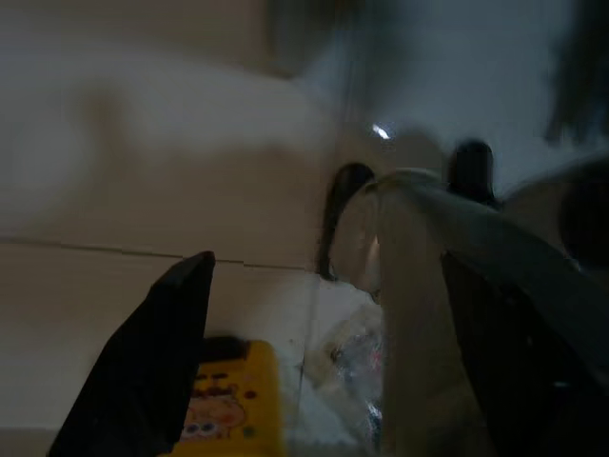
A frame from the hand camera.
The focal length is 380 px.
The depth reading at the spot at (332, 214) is 57.8 cm.
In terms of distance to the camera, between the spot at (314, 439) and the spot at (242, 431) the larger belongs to the spot at (314, 439).
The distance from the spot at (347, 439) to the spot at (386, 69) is 62.9 cm.
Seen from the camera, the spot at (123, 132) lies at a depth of 53.7 cm.
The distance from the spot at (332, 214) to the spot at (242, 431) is 31.7 cm.
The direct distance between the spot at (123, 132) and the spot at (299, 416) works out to 56.5 cm.
